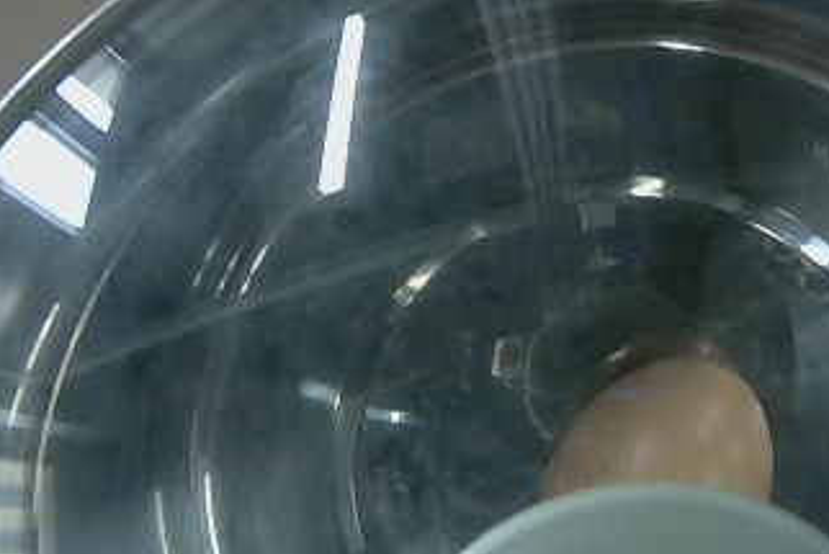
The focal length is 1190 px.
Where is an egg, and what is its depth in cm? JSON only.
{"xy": [683, 418], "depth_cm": 23.6}
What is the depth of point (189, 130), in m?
0.196
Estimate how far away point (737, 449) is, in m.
0.239
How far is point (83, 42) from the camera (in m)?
0.175
